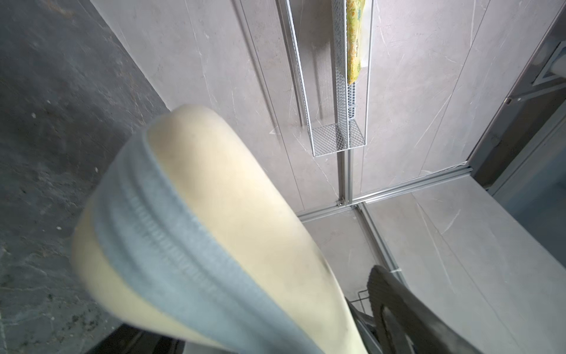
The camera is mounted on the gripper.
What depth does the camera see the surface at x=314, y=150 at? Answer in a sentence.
The range from the camera to the surface at x=314, y=150 is 473 millimeters.
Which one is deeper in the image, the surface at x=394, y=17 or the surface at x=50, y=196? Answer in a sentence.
Between the surface at x=50, y=196 and the surface at x=394, y=17, the object deeper in the scene is the surface at x=394, y=17.
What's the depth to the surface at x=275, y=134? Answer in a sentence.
Looking through the camera, the surface at x=275, y=134 is about 572 millimeters away.
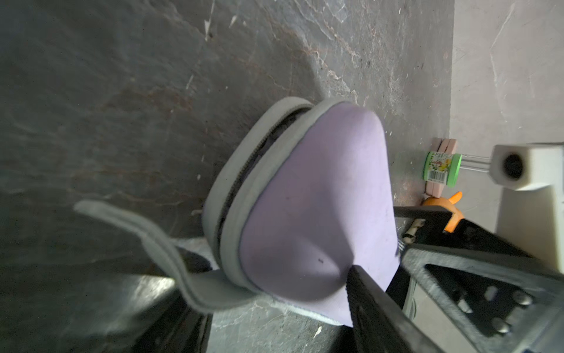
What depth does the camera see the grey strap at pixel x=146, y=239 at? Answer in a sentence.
The range from the camera to the grey strap at pixel x=146, y=239 is 73 millimeters.
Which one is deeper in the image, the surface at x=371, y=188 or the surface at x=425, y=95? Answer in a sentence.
Between the surface at x=425, y=95 and the surface at x=371, y=188, the object deeper in the scene is the surface at x=425, y=95.
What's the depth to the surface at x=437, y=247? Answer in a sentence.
Looking through the camera, the surface at x=437, y=247 is about 138 millimeters away.
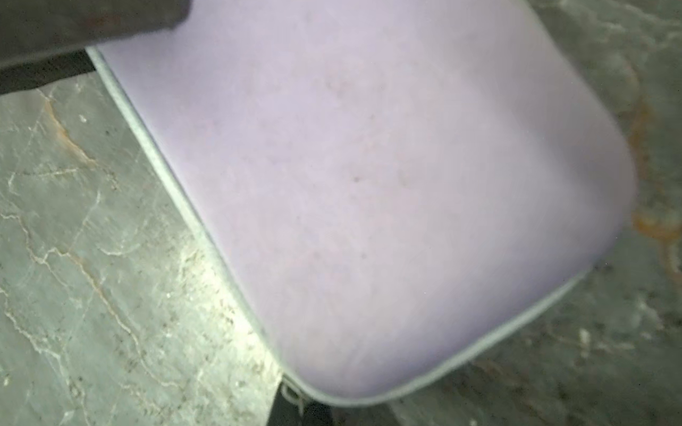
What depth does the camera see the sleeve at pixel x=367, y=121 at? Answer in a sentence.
The range from the camera to the sleeve at pixel x=367, y=121 is 79 millimeters.
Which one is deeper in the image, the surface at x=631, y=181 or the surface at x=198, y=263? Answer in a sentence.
Between the surface at x=198, y=263 and the surface at x=631, y=181, the object deeper in the scene is the surface at x=198, y=263.
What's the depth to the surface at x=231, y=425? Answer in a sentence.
Looking through the camera, the surface at x=231, y=425 is about 112 millimeters away.
